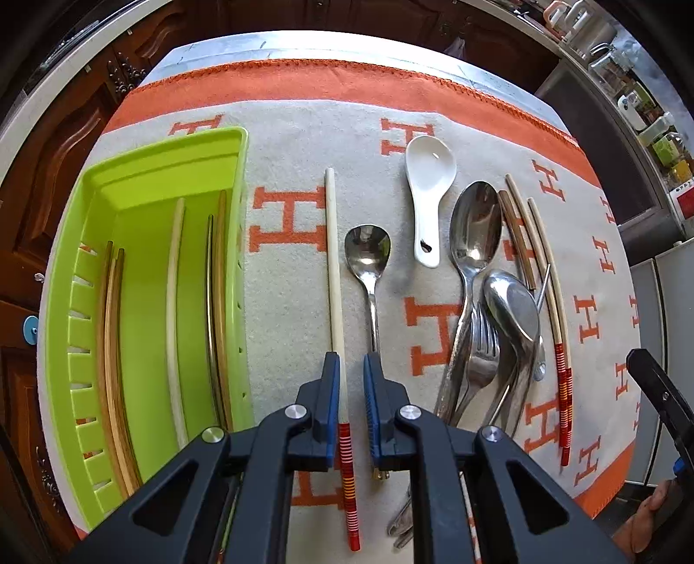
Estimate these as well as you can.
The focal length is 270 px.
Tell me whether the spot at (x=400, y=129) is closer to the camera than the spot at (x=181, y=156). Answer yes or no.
no
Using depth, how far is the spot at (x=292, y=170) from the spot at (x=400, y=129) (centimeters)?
9.7 centimetres
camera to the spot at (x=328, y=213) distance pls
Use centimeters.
15.1 centimetres
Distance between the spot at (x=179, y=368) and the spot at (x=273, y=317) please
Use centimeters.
6.1 centimetres
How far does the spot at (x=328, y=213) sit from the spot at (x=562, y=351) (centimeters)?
20.2 centimetres
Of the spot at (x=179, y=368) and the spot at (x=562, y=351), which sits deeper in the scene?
the spot at (x=562, y=351)
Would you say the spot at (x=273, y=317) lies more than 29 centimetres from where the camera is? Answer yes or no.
no
